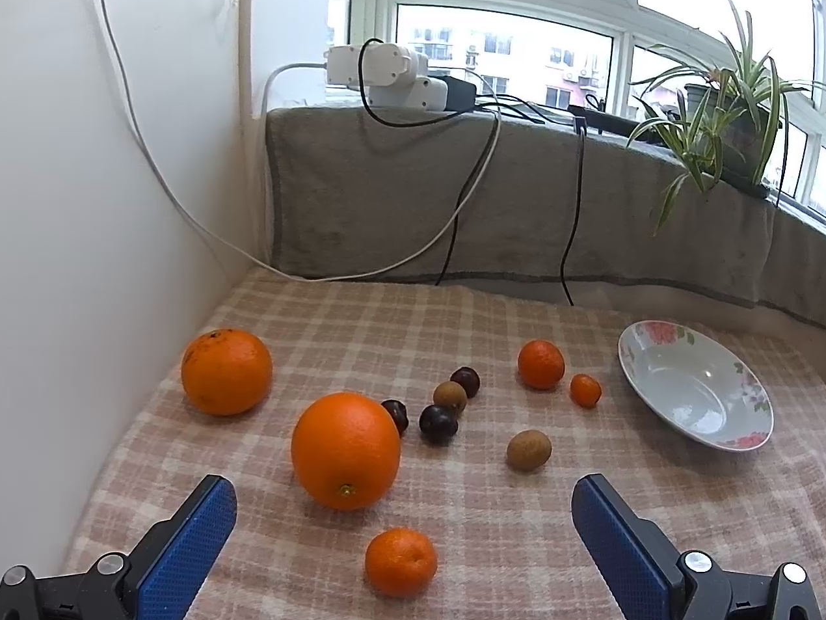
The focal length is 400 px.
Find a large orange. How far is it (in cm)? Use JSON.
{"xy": [346, 447], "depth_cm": 20.0}
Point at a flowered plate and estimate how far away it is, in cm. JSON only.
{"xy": [685, 377], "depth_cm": 33.5}
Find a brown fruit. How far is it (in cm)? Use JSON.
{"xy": [530, 447], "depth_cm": 24.9}
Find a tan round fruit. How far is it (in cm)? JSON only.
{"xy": [451, 394], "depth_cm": 29.1}
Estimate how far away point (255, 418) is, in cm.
28.7
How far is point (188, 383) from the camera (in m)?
0.264
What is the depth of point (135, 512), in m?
0.206
